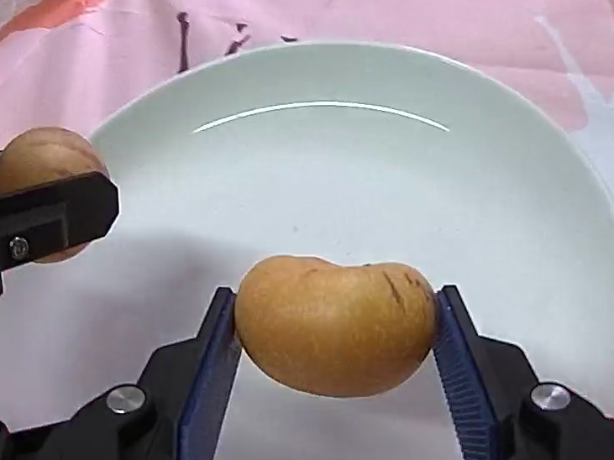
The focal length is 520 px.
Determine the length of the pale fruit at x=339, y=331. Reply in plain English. The real-world length of the pale fruit at x=339, y=331 comes to approximately 43 mm.
